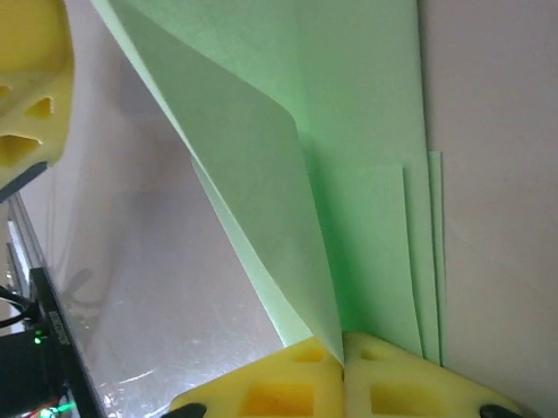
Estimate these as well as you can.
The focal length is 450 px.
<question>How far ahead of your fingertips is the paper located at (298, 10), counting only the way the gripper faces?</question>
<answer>3.5 centimeters</answer>
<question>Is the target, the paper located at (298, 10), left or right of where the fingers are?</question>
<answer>left</answer>
